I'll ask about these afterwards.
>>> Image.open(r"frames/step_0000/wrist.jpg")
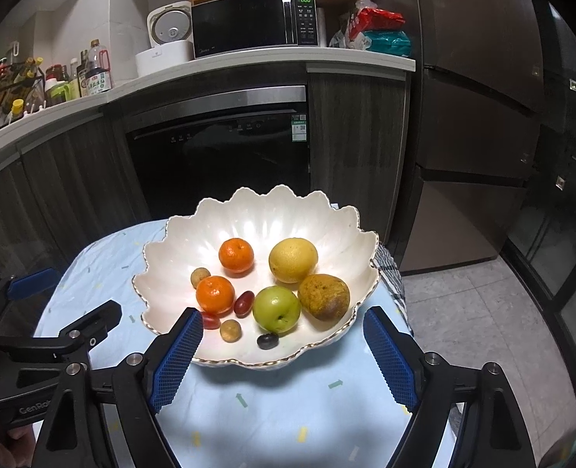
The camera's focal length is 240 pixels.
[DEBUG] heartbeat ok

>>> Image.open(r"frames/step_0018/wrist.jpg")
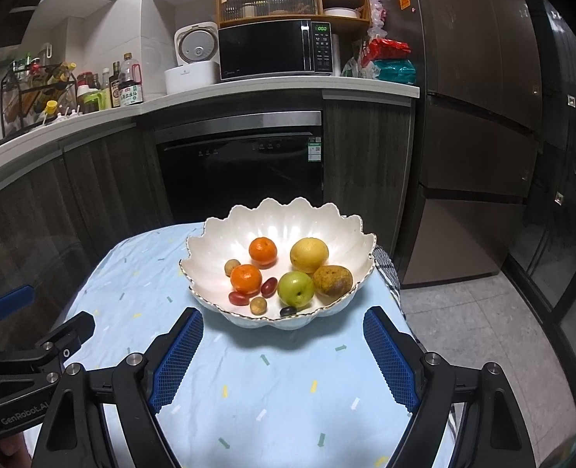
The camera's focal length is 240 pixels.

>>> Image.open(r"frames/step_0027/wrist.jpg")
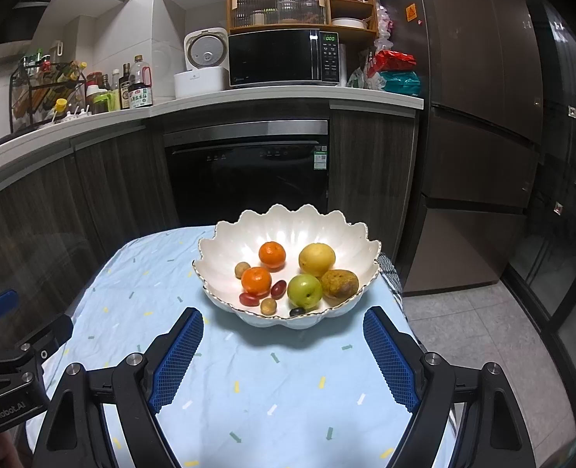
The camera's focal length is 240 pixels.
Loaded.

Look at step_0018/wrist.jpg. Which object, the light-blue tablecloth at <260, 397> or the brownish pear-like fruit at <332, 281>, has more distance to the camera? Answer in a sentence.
That would be the brownish pear-like fruit.
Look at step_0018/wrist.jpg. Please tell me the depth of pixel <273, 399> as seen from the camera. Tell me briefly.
Roughly 20.8 cm from the viewpoint.
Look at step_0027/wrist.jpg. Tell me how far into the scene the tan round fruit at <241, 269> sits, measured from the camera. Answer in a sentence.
It's roughly 37.8 cm from the lens.
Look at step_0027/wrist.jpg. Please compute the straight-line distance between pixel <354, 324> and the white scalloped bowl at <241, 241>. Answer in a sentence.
My estimate is 25.4 cm.
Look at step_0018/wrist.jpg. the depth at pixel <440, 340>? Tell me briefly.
Close to 72.4 cm.
